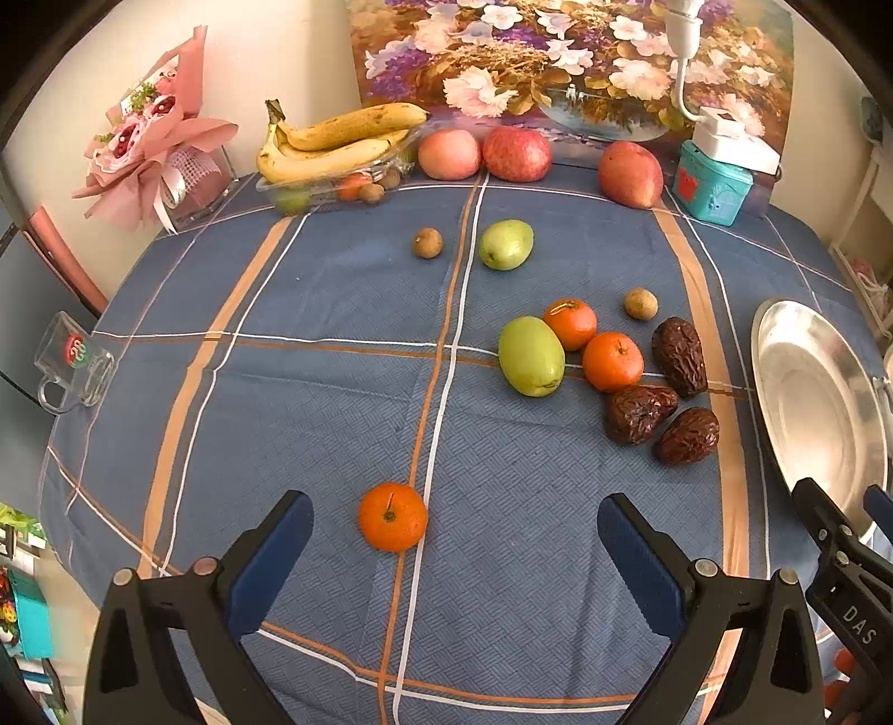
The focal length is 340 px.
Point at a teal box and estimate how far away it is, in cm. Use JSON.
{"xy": [708, 187], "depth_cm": 25.0}
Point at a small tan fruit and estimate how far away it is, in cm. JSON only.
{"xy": [640, 303], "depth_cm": 21.9}
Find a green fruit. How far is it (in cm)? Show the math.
Position in the image: (531, 353)
Edges: (513, 320), (549, 393)
Apparent span = √((549 − 513)² + (393 − 320)²) = 81 px
True span ≈ 4.9 cm
Depth = focal length × true span / apparent span = 340 × 4.9 / 81 = 20.6 cm
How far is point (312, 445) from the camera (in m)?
0.21
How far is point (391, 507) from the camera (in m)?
0.16
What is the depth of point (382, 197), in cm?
32.9
